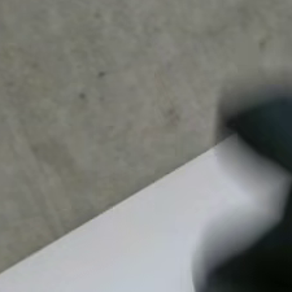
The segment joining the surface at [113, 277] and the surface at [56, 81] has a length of 0.27 meters.
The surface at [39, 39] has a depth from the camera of 0.64 meters.
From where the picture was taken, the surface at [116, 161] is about 0.70 meters away.
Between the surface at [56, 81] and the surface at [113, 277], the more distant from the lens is the surface at [56, 81].
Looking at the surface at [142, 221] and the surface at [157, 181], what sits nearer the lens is the surface at [142, 221].
